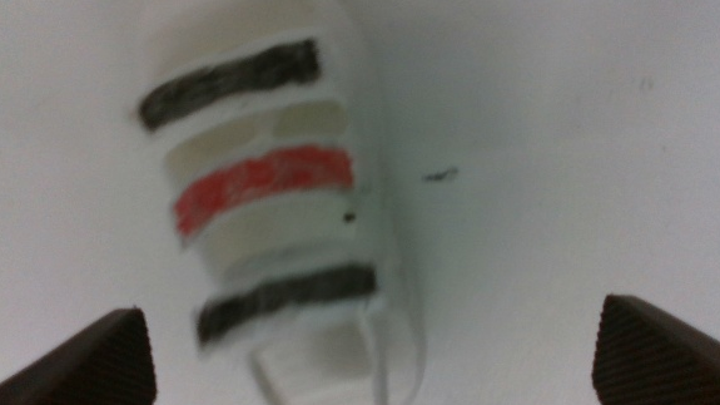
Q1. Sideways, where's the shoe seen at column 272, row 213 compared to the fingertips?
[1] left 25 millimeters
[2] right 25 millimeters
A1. [1] left 25 millimeters

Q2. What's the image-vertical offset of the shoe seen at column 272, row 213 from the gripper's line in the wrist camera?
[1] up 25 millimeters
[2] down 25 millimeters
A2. [1] up 25 millimeters

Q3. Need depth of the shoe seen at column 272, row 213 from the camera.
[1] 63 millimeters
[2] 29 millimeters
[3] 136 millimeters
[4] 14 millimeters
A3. [3] 136 millimeters

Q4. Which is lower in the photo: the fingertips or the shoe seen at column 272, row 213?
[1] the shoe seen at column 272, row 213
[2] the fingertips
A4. [2] the fingertips

